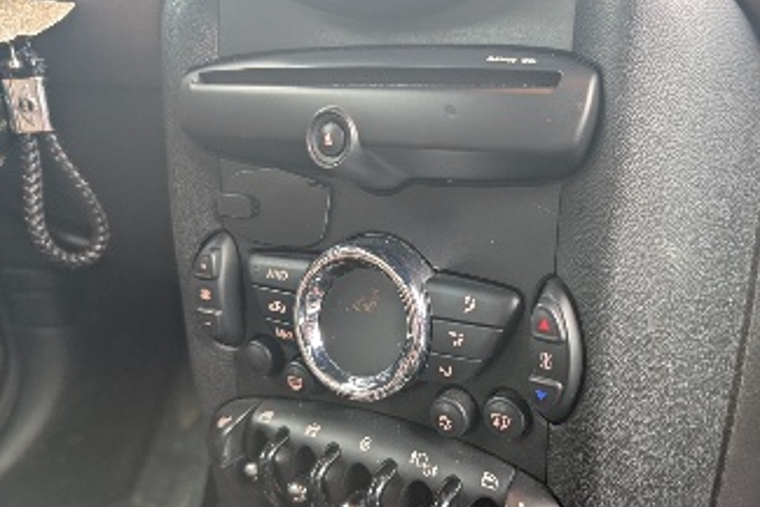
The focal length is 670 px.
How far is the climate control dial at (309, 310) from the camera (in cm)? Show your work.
Edges: (366, 233), (366, 402)
Physical size: about 6.6 cm
Size in pixels = 402 - 233 = 169 px
Distance from the camera = focal length * physical size / size in pixels = 670 * 6.6 / 169 = 26.2 cm
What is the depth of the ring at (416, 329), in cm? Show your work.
Edges: (366, 233), (366, 402)
Physical size: about 6.6 cm
Size in pixels = 402 - 233 = 169 px
Distance from the camera = focal length * physical size / size in pixels = 670 * 6.6 / 169 = 26.2 cm
